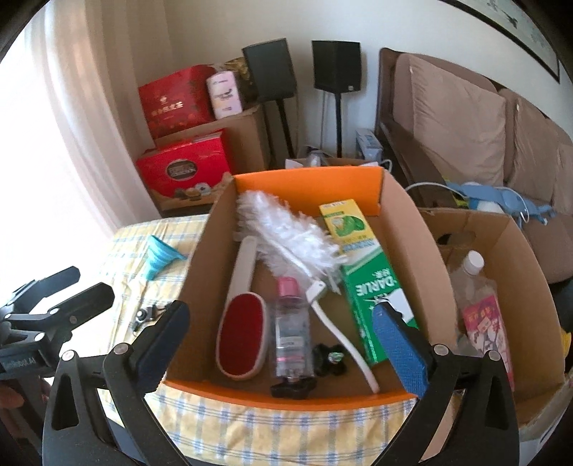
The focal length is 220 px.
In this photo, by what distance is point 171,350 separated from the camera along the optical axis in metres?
0.078

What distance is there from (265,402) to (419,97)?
941mm

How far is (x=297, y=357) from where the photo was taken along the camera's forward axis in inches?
7.72

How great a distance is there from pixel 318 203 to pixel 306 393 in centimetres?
26.7

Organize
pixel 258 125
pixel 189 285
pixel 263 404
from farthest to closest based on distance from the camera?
pixel 258 125, pixel 189 285, pixel 263 404

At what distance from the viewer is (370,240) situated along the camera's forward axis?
0.873 ft

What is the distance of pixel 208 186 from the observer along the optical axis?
2.292 feet

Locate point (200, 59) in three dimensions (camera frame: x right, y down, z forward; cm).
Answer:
(-36.6, -81.3, 70.5)

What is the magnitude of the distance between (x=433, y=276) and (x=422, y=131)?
2.300ft

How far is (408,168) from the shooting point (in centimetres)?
50.3

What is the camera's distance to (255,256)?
305 millimetres

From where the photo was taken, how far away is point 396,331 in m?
0.078

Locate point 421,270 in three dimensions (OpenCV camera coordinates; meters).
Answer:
(0.161, 0.037, 0.213)

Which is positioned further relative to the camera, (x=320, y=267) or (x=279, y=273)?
(x=279, y=273)

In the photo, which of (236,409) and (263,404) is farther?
(236,409)

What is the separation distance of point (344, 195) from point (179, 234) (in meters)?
0.308

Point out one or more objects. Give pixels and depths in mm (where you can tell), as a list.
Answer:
- green Darlie carton [369, 280]: 230 mm
- red lint brush [242, 341]: 222 mm
- pink-capped bottle [290, 323]: 226 mm
- orange-edged cardboard box [308, 183]: 323 mm
- white duster [287, 233]: 272 mm
- sofa [458, 118]

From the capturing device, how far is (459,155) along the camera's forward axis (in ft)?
1.897
